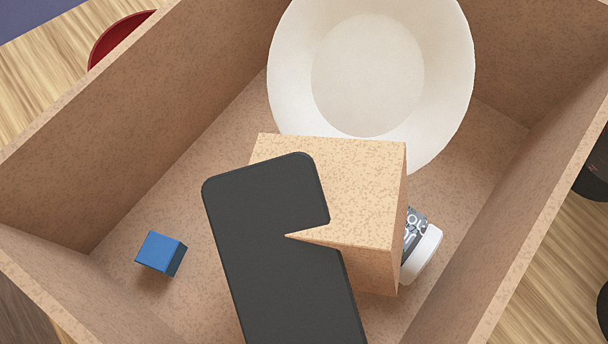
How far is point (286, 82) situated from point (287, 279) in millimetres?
198

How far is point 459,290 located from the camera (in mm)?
305

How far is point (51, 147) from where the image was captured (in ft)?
0.945

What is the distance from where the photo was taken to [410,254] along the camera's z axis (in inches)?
13.79

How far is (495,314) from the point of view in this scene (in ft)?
0.752

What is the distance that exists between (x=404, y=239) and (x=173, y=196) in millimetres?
235

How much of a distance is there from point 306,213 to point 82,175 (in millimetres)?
198

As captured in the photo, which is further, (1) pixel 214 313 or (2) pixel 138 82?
(1) pixel 214 313

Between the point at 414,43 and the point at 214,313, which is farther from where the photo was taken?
the point at 214,313

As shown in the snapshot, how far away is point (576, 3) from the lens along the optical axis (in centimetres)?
32.2

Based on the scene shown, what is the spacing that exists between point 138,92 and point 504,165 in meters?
0.365

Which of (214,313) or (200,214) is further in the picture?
(200,214)

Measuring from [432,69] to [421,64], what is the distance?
0.41 inches

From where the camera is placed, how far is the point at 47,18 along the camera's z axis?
58.7cm

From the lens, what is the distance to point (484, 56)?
41.8 centimetres

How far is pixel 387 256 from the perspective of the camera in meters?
0.237

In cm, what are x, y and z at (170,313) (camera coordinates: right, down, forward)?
(-12.4, 13.1, 38.7)

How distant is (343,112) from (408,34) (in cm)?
8.3

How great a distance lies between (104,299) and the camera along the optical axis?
0.305m

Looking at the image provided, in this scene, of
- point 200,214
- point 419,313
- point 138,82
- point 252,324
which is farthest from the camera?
point 200,214

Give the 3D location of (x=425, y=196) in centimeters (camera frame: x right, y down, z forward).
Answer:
(12.5, 2.5, 43.0)

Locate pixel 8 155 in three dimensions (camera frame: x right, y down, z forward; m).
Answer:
(-0.186, -0.010, 0.264)

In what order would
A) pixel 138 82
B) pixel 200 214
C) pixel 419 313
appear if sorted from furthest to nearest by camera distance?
1. pixel 200 214
2. pixel 419 313
3. pixel 138 82
